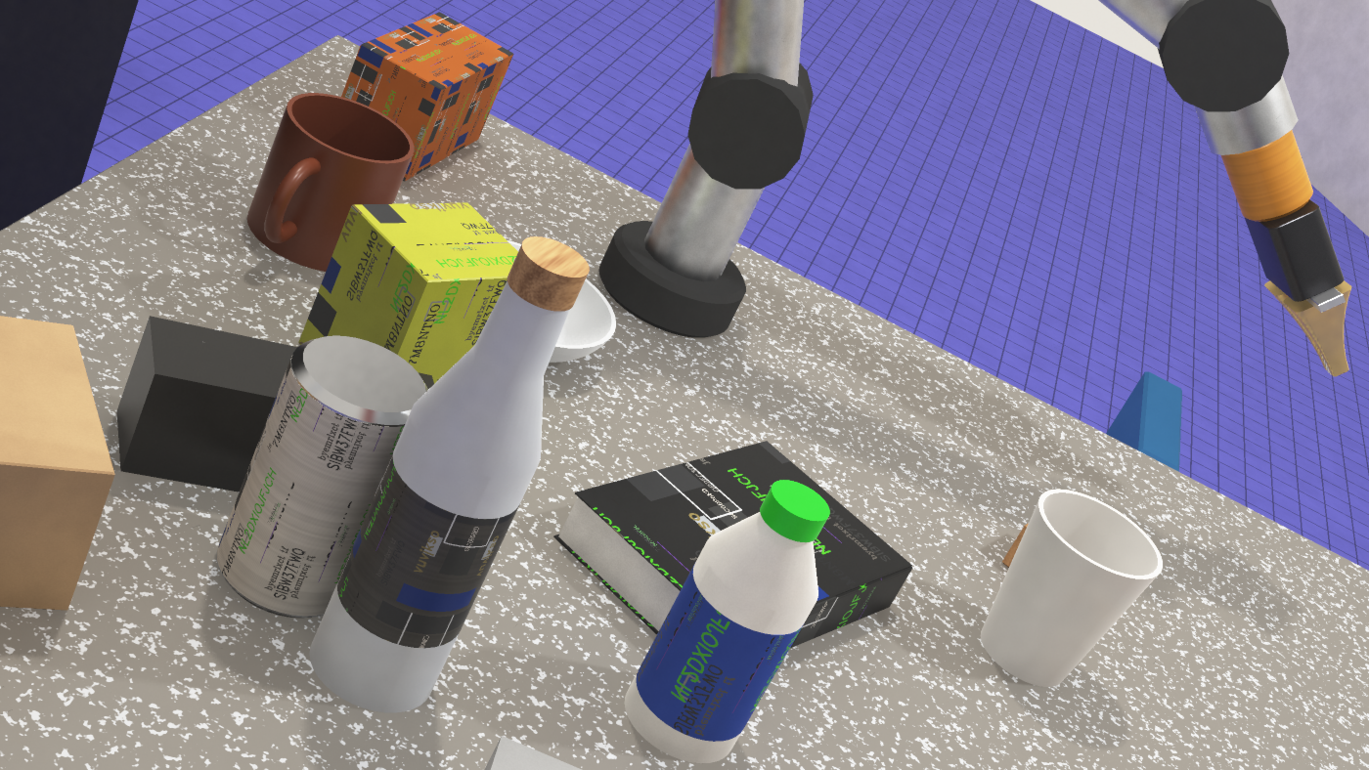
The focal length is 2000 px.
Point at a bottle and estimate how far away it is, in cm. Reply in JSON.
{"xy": [448, 496], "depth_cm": 84.8}
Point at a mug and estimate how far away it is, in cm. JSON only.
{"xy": [324, 175], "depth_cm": 118.5}
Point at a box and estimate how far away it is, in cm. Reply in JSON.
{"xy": [413, 281], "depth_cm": 106.6}
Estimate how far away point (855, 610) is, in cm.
112.7
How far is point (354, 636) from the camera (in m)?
0.889
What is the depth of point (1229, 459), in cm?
328.3
